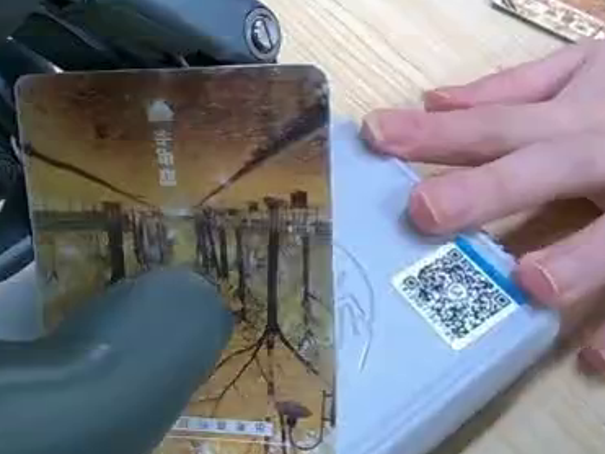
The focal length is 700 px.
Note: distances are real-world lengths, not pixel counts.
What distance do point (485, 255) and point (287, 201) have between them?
0.08 meters

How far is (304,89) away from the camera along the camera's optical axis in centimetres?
11.5

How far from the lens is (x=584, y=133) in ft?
0.64

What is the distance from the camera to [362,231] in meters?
0.18

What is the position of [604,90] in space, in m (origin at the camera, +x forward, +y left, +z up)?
(0.203, -0.082, 0.038)

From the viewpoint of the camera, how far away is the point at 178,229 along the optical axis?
122 millimetres

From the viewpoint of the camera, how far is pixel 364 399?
151 mm

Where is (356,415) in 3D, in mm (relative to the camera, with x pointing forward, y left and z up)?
(148, -10, -39)

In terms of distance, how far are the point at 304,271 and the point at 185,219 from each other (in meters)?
0.02

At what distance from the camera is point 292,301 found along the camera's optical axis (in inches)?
4.92

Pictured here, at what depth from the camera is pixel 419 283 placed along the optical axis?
17.4 cm

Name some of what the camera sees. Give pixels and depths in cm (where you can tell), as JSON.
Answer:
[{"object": "card", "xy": [264, 267], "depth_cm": 12.3}, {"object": "grey sensor", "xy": [424, 324]}]

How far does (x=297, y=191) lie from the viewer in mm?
120

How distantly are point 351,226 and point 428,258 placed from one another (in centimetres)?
2.0
